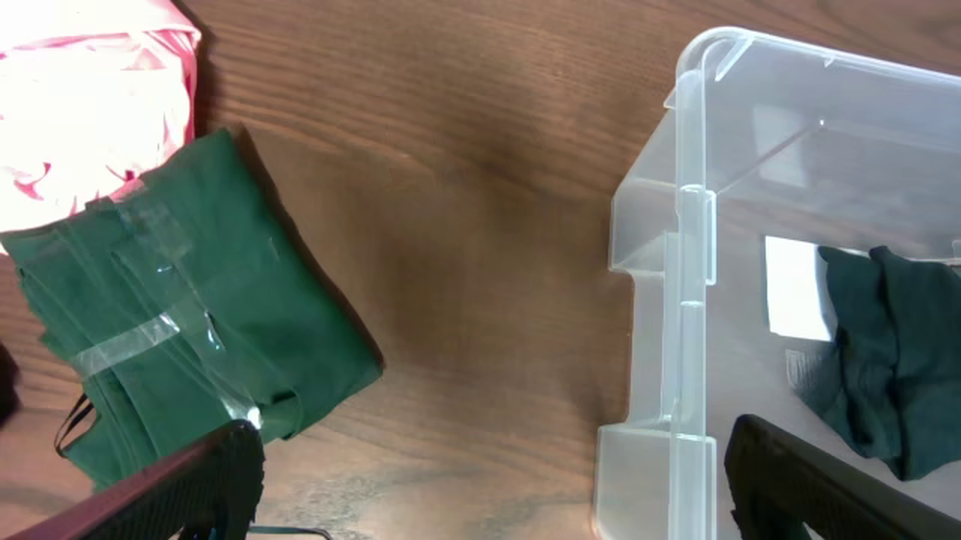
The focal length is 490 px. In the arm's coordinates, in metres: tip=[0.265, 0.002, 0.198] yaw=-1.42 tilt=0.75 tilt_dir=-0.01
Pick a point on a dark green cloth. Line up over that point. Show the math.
Dark green cloth: at (882, 392)
Going straight down, the gripper lands at: (429, 421)
Gap right in the picture ≈ 0.304 m
Gap up in the picture ≈ 0.021 m
Picture right, in the arm's axes = (cos(yaw), sin(yaw)) = (cos(-1.42), sin(-1.42)) = (0.150, -0.989)
Picture up, in the arm's axes = (-sin(yaw), cos(yaw)) = (0.989, 0.150)
Move = gap right × picture right + gap up × picture up = 0.304 × (0.150, -0.989) + 0.021 × (0.989, 0.150) = (0.066, -0.298) m
New position = tip + move = (0.265, 0.002) + (0.066, -0.298) = (0.331, -0.296) m
Length of the move = √(0.066² + (-0.298)²) = 0.305 m
Lined up to begin with (within 0.02 m)? 0.305 ≥ 0.02, so no
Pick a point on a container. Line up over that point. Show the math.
Container: at (802, 150)
Going straight down, the gripper lands at: (429, 421)
Gap right in the picture ≈ 0.220 m
Gap up in the picture ≈ 0.162 m
Picture right, in the arm's axes = (cos(yaw), sin(yaw)) = (cos(-1.42), sin(-1.42)) = (0.150, -0.989)
Picture up, in the arm's axes = (-sin(yaw), cos(yaw)) = (0.989, 0.150)
Move = gap right × picture right + gap up × picture up = 0.220 × (0.150, -0.989) + 0.162 × (0.989, 0.150) = (0.193, -0.193) m
New position = tip + move = (0.265, 0.002) + (0.193, -0.193) = (0.458, -0.191) m
Length of the move = √(0.193² + (-0.193)²) = 0.273 m
Lined up to begin with (within 0.02 m)? 0.273 ≥ 0.02, so no
